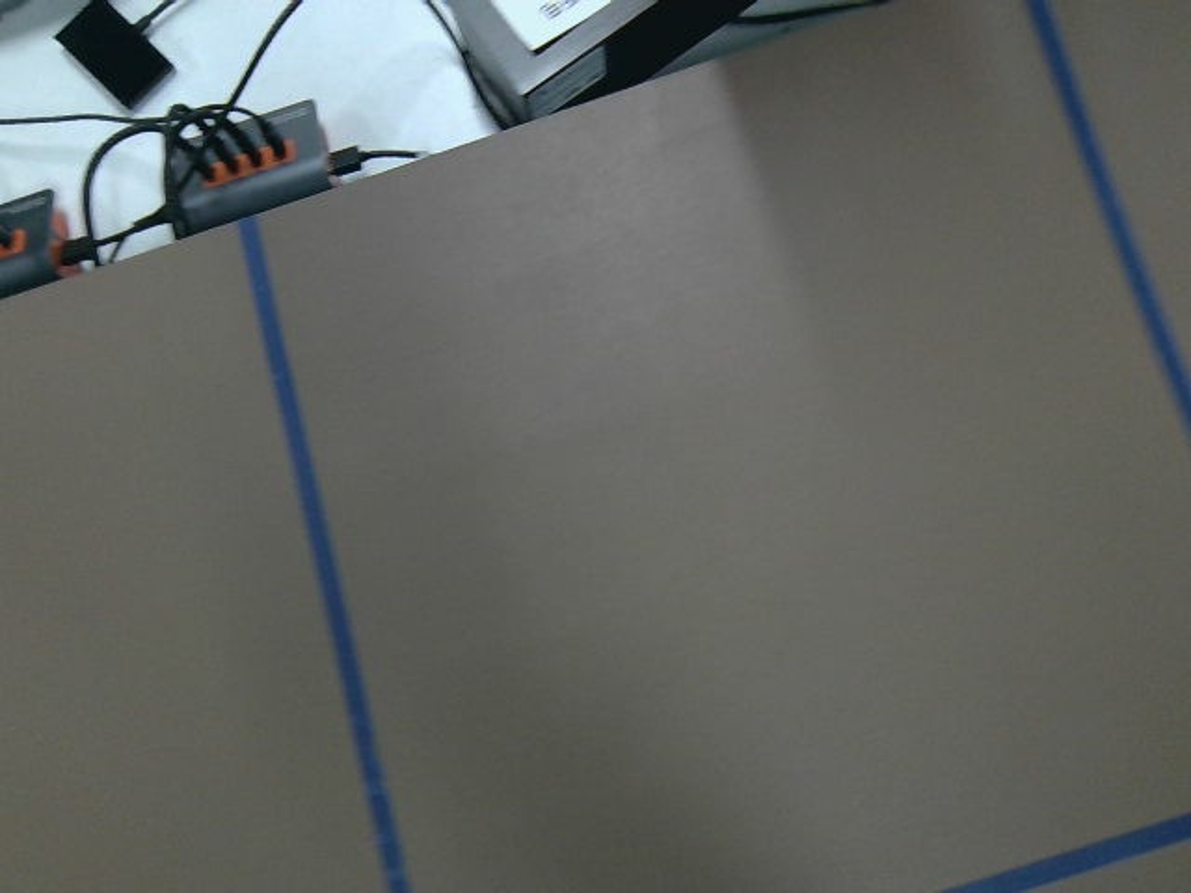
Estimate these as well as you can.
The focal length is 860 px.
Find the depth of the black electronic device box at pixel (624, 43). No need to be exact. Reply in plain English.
From where the picture was taken, the black electronic device box at pixel (624, 43) is about 48 cm away.
